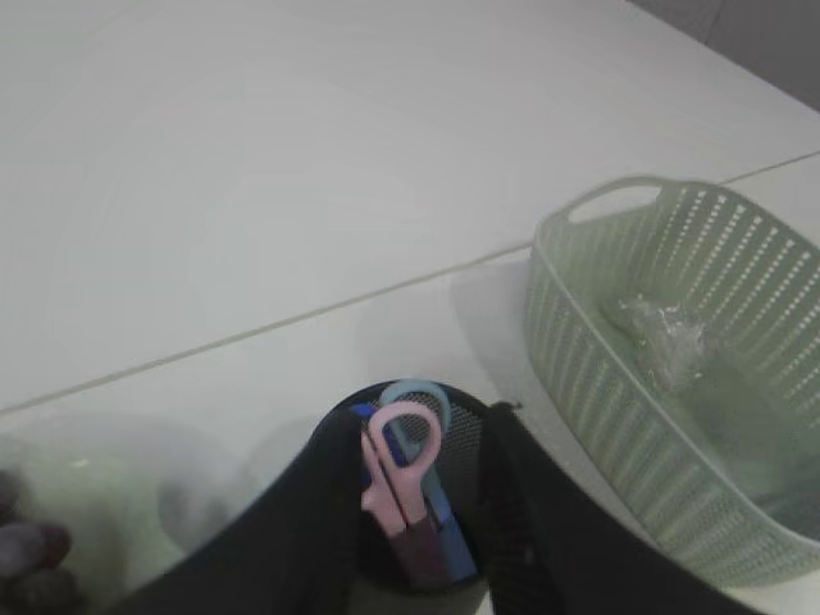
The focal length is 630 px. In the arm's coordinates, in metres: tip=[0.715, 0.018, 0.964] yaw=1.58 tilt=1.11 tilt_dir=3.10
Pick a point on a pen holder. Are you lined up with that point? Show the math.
Pen holder: pixel (382, 590)
Going straight down, the gripper lands at: (386, 612)
Offset right in the image ≈ -0.002 m
Offset up in the image ≈ 0.006 m
Image right, in the arm's axes = (cos(yaw), sin(yaw)) = (cos(1.58), sin(1.58)) = (-0.009, 1.000)
Image up, in the arm's axes = (-sin(yaw), cos(yaw)) = (-1.000, -0.009)
Move = offset right × image right + offset up × image up = -0.002 × (-0.009, 1.000) + 0.006 × (-1.000, -0.009) = (-0.006, -0.002) m
New position = tip + move = (0.715, 0.018) + (-0.006, -0.002) = (0.709, 0.016) m
Length of the move = √((-0.006)² + (-0.002)²) = 0.006 m
Lined up (within 0.02 m)? 0.006 < 0.02, so yes
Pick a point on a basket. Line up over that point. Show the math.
Basket: pixel (721, 486)
Going straight down, the gripper lands at: (386, 612)
Offset right in the image ≈ 0.129 m
Offset up in the image ≈ 0.052 m
Image right, in the arm's axes = (cos(yaw), sin(yaw)) = (cos(1.58), sin(1.58)) = (-0.009, 1.000)
Image up, in the arm's axes = (-sin(yaw), cos(yaw)) = (-1.000, -0.009)
Move = offset right × image right + offset up × image up = 0.129 × (-0.009, 1.000) + 0.052 × (-1.000, -0.009) = (-0.053, 0.129) m
New position = tip + move = (0.715, 0.018) + (-0.053, 0.129) = (0.662, 0.147) m
Length of the move = √((-0.053)² + 0.129²) = 0.139 m
Lined up to begin with (within 0.02 m)? 0.139 ≥ 0.02, so no
